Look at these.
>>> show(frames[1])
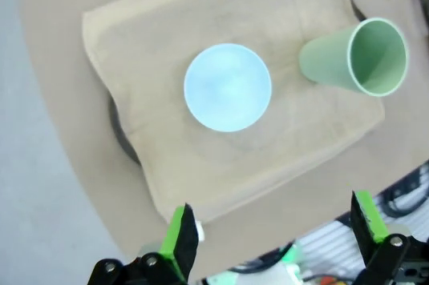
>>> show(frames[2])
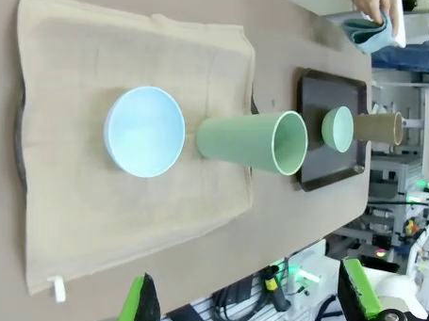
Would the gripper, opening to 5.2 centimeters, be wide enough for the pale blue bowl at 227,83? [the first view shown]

no

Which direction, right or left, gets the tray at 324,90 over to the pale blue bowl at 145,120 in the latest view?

left

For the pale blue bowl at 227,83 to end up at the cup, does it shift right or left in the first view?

right

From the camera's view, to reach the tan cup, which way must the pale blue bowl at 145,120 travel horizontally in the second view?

right

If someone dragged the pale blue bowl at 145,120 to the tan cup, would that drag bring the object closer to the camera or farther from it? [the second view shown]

farther

